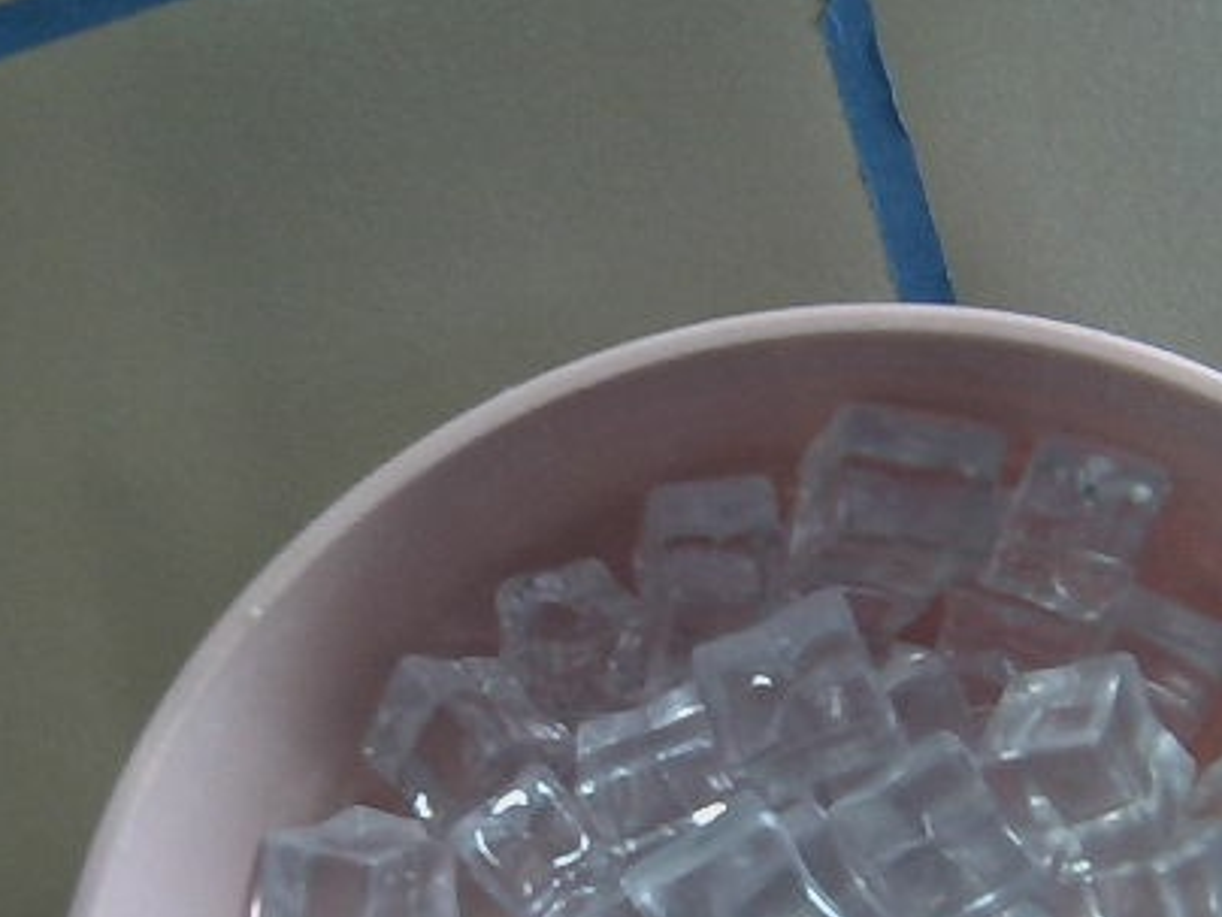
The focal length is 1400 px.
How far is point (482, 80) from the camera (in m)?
0.266
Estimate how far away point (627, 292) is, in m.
0.265
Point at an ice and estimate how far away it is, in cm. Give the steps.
Position in the image: (358, 888)
Edges: (258, 899), (451, 875)
Size in pixels = √((451 - 258)² + (899 - 875)²) = 194 px
Physical size ≈ 2.9 cm
Distance from the camera = focal length × physical size / size in pixels = 1400 × 2.9 / 194 = 20.9 cm
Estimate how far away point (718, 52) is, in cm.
26.3
